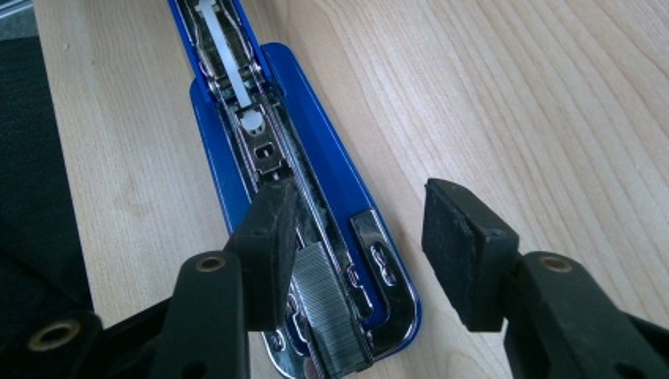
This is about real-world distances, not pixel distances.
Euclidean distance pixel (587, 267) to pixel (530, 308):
8.9 cm
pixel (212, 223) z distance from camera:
14.2 cm
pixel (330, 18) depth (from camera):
16.0 cm
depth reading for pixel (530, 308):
6.0 cm
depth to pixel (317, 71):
15.4 cm
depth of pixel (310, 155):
13.3 cm
